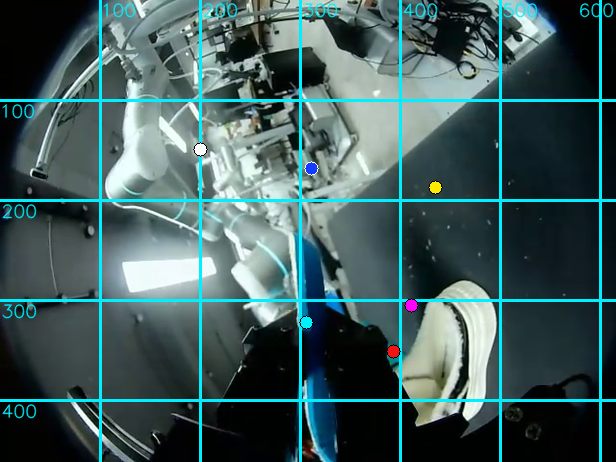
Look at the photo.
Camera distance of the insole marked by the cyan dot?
91 mm.
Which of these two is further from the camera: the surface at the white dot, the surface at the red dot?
The surface at the white dot.
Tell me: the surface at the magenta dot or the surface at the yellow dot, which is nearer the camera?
The surface at the yellow dot.
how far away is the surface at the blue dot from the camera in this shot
3214 mm.
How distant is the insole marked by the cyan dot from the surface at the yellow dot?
178 mm.
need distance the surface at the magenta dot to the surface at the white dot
5380 mm.
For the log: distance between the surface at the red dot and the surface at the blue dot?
3119 mm.
